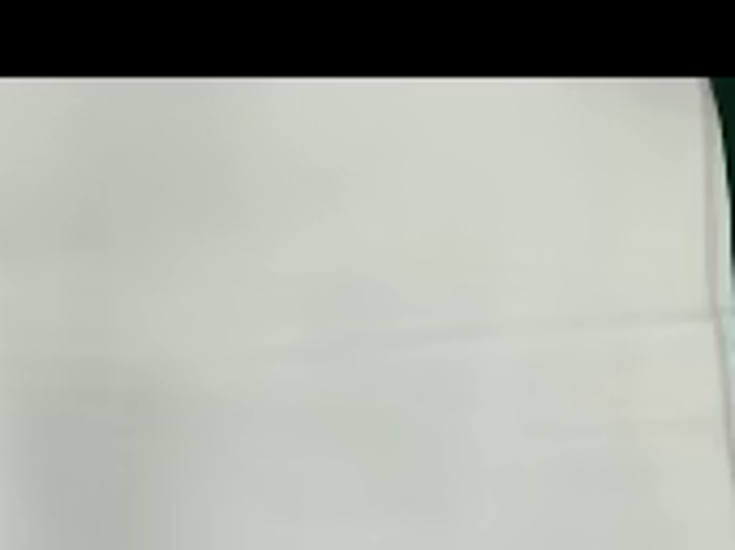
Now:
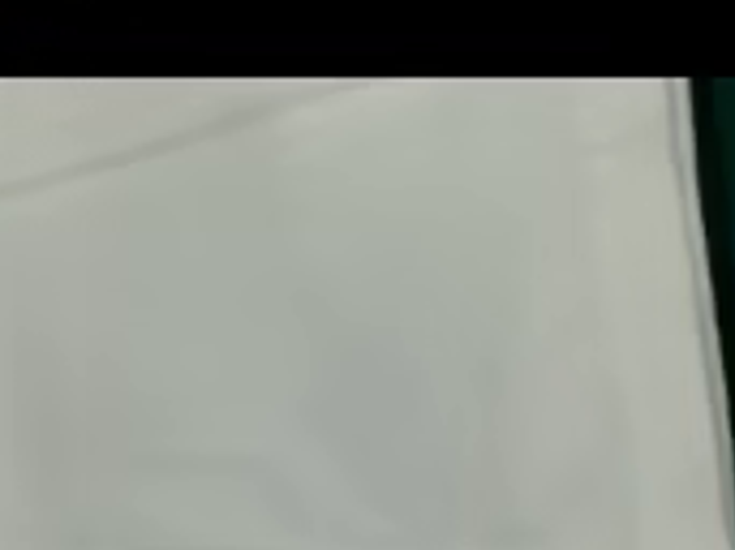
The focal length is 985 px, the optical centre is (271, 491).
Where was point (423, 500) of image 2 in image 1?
out of view
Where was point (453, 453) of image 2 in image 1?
out of view
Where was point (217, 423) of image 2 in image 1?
out of view
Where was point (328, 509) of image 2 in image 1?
out of view
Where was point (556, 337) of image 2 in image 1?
out of view
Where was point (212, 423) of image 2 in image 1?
out of view
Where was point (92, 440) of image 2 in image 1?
out of view
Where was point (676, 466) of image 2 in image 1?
out of view
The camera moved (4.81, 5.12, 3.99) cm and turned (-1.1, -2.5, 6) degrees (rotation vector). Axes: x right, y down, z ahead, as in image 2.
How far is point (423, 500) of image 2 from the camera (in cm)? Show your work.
Match in image 1: out of view, so can't triangulate
Depth ≈ 30.5 cm
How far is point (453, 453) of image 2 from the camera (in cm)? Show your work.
Match in image 1: out of view, so can't triangulate
Depth ≈ 29.5 cm
